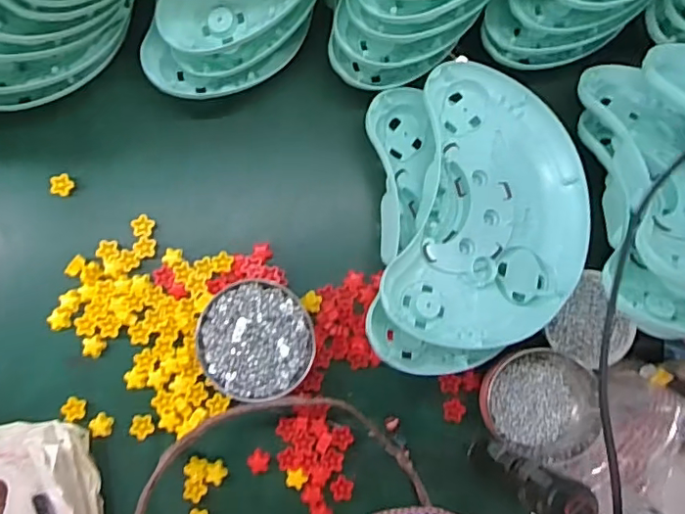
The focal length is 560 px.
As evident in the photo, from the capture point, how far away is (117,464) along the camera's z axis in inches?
25.29

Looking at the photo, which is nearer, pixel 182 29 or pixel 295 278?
pixel 182 29

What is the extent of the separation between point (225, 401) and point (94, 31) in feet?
1.487

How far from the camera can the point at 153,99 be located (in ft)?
2.273

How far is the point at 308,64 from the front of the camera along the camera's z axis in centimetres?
68.7

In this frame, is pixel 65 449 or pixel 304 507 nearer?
pixel 65 449

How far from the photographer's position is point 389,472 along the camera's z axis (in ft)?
2.224

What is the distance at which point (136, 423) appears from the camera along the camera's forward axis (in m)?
0.638

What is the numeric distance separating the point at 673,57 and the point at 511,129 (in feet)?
0.635

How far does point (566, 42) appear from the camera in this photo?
68.2 cm

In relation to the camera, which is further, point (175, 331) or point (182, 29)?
point (175, 331)

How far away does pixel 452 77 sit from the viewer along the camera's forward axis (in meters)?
0.680

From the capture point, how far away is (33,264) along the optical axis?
0.649m

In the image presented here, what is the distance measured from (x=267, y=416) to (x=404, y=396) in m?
0.169

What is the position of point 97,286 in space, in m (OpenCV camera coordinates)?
(-0.295, 0.035, 0.650)

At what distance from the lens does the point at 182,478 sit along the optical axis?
644 mm

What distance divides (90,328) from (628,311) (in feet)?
1.924

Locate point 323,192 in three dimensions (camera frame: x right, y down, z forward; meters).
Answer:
(-0.025, -0.082, 0.705)

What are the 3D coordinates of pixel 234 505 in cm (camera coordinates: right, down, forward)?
(-12.8, 29.3, 65.5)

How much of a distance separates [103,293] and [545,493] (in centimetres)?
50.6

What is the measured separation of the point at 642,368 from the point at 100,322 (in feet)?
2.123
